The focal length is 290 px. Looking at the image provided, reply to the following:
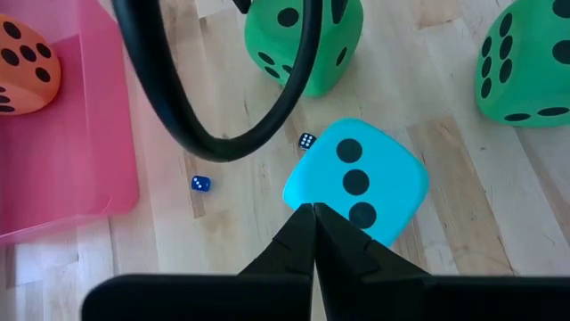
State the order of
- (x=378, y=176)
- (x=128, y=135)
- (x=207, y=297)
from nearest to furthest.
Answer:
1. (x=207, y=297)
2. (x=378, y=176)
3. (x=128, y=135)

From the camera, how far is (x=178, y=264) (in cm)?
27.6

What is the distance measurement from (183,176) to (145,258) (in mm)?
87

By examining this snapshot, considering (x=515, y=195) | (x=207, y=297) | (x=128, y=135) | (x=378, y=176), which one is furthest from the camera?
(x=128, y=135)

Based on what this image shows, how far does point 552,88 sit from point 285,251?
227 mm

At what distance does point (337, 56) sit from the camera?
0.229 metres

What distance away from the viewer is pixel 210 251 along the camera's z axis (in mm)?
274

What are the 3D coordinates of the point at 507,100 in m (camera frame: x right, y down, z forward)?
(0.163, -0.047, 0.212)

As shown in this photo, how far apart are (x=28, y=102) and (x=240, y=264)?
0.977ft

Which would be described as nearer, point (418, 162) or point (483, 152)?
point (418, 162)

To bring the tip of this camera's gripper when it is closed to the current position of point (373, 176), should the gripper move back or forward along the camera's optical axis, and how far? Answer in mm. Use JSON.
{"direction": "forward", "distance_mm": 76}

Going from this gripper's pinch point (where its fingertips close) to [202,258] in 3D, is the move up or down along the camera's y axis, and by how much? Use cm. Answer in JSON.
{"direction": "down", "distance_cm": 7.1}

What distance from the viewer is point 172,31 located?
33.2 centimetres

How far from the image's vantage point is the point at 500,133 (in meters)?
0.252

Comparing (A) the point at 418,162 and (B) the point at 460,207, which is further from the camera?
(B) the point at 460,207

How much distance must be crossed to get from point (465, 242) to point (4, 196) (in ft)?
1.559

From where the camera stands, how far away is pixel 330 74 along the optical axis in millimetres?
242

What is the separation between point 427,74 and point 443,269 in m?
0.176

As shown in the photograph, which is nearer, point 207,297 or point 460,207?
point 207,297

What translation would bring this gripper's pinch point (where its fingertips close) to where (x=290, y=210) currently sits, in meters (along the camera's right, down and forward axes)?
(-0.007, 0.025, 0.159)

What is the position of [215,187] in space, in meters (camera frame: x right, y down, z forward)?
(-0.071, 0.024, 0.285)

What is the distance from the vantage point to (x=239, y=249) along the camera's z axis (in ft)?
0.884

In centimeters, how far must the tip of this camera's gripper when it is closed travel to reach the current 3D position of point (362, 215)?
8.2

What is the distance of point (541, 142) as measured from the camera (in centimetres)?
24.5

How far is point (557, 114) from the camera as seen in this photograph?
0.705 ft

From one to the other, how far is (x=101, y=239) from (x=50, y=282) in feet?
0.228

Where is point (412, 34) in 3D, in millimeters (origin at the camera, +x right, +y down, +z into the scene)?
(124, -127, 283)
